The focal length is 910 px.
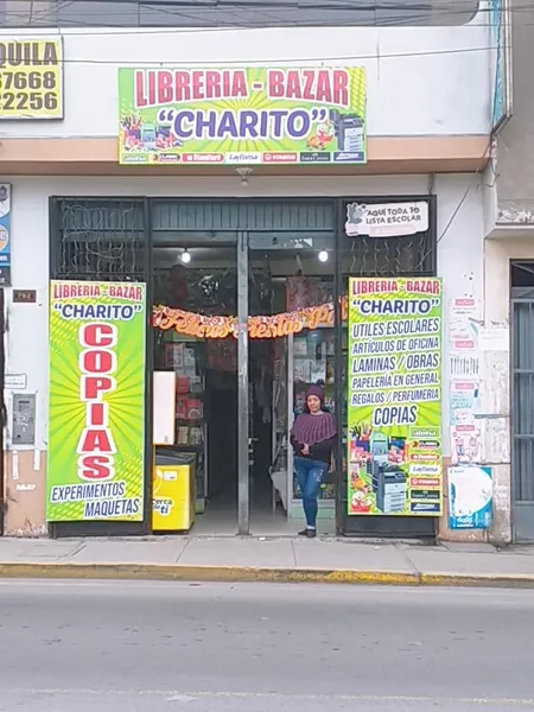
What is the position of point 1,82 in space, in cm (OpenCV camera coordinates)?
(-306, -316, 1045)

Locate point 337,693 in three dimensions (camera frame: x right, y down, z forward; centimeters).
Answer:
(43, 206, 553)

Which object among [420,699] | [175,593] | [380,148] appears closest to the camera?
[420,699]

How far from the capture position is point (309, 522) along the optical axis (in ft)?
35.9

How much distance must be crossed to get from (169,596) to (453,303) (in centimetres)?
492

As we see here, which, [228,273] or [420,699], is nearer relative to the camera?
[420,699]

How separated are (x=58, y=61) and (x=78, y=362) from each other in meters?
3.50

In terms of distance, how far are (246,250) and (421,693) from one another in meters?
6.55

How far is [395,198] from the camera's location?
35.8 feet

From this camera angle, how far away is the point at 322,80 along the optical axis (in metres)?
10.4

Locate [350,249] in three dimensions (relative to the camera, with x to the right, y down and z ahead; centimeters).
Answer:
(102, -129, 1103)

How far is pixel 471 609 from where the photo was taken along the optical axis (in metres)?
8.08

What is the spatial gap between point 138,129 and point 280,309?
3050 mm

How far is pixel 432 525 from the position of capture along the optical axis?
35.6 ft

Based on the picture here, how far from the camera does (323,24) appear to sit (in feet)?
34.5

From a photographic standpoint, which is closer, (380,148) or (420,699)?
(420,699)

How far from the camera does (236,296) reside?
11.7 m

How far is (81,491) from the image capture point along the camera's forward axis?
10.8m

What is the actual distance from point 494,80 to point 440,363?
3282 mm

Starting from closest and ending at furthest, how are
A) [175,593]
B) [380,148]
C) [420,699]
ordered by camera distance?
[420,699], [175,593], [380,148]

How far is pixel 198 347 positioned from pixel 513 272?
167 inches

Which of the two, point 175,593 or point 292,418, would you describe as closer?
point 175,593

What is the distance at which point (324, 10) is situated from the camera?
10.6m
